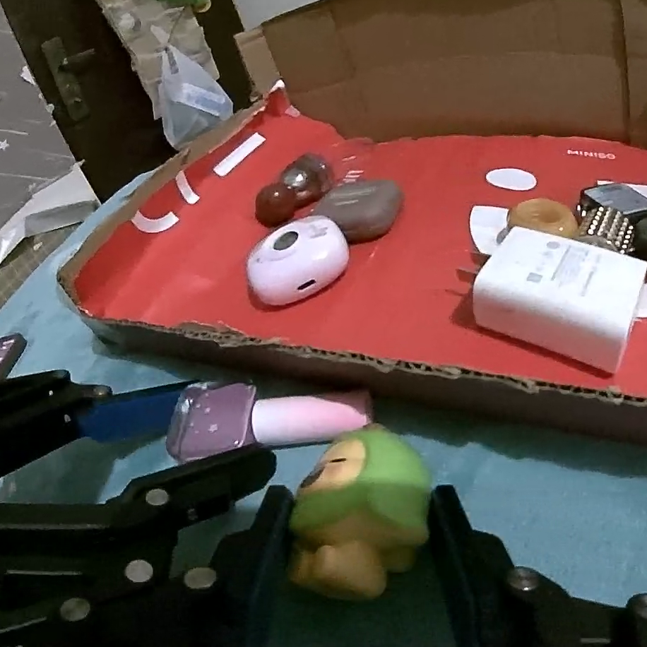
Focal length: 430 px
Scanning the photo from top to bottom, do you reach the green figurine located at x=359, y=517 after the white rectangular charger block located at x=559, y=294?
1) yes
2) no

1

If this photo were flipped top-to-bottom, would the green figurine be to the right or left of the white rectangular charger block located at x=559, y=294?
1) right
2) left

2

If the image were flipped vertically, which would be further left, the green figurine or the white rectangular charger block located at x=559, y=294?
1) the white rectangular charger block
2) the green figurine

2

